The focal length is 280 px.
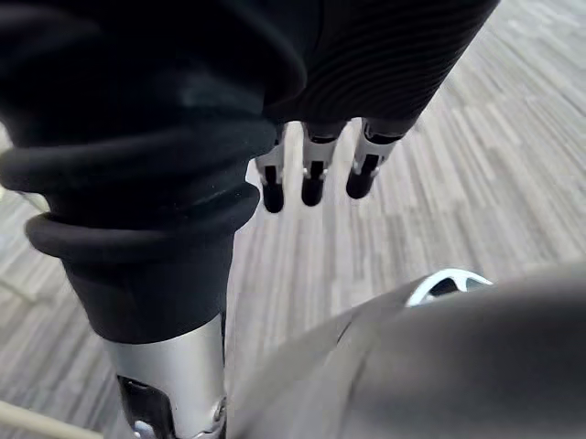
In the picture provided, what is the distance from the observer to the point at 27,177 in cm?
6.1

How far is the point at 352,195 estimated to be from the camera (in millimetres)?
162

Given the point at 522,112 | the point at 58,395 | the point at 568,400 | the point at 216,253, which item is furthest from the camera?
the point at 522,112

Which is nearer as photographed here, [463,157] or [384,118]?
[384,118]

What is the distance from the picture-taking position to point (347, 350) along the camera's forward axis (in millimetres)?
134

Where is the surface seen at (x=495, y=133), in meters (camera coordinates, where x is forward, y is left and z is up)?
(0.867, -0.661, 0.307)

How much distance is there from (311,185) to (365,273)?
54.7cm

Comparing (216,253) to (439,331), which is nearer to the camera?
(216,253)

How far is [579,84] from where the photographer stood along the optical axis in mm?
921

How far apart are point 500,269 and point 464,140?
0.477 metres

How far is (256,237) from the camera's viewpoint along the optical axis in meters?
0.810

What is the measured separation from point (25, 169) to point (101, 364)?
2.542 ft

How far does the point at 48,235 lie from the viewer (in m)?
0.064

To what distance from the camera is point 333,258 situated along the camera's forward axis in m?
0.705

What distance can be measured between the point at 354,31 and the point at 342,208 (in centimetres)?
77.0

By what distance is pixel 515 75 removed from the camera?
1.027 meters

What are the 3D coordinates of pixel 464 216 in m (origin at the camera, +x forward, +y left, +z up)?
(0.702, -0.454, 0.036)

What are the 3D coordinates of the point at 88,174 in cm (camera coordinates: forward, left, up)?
(6.1, 4.3, 1.2)

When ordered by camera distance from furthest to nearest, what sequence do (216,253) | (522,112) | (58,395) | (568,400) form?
(522,112) → (58,395) → (568,400) → (216,253)

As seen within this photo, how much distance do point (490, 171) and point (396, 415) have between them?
0.878 m

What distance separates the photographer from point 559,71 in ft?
3.230

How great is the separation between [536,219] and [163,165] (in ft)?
2.837

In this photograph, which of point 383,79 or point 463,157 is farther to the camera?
point 463,157
